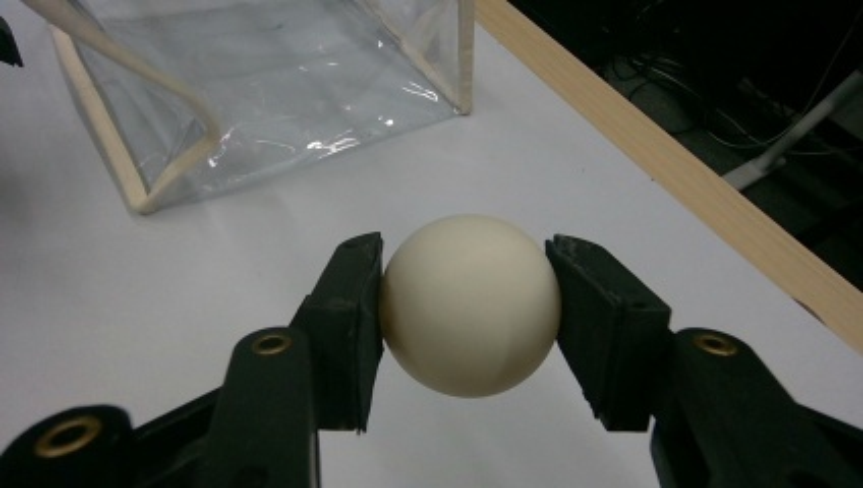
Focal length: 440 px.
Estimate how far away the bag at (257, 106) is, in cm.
30.5
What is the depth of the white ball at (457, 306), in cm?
8.7
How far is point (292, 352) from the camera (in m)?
0.066
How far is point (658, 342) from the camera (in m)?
0.071
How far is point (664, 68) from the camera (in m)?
1.627
